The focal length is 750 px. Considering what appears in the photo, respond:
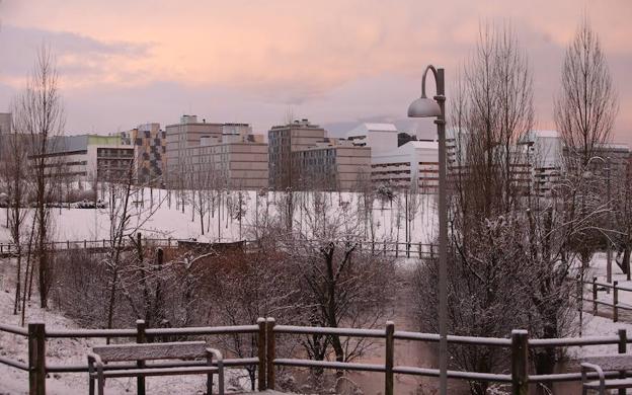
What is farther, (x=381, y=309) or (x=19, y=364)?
(x=381, y=309)

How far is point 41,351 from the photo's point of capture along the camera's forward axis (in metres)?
9.61

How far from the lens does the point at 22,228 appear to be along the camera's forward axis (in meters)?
48.1

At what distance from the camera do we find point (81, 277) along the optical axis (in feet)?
107

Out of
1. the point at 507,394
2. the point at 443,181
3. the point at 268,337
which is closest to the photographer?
the point at 443,181

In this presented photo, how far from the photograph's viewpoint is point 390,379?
32.7 ft

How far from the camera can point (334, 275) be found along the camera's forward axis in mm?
24609

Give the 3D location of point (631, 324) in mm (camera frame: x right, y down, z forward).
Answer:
(10145, 4087, 24141)

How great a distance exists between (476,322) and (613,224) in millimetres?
24492

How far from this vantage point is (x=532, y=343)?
9.38 metres

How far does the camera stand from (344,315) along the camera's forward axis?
26.2m

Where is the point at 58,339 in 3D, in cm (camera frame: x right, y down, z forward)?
(-794, 438, 2312)

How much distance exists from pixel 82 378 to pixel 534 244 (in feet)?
41.5

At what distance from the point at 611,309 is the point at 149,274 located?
55.9 feet

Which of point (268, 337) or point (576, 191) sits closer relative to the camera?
point (268, 337)

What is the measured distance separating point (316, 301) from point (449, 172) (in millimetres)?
8402

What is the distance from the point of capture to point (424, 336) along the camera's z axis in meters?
9.77

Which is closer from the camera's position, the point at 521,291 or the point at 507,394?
the point at 507,394

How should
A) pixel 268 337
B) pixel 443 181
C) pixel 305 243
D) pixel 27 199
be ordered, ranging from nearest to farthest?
pixel 443 181 < pixel 268 337 < pixel 305 243 < pixel 27 199

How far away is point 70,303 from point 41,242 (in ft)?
15.0

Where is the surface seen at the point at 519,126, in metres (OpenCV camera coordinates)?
(7.53, -2.65, 27.83)

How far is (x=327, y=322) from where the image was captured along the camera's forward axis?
78.1 ft

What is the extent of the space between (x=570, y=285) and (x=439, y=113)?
14.5 m
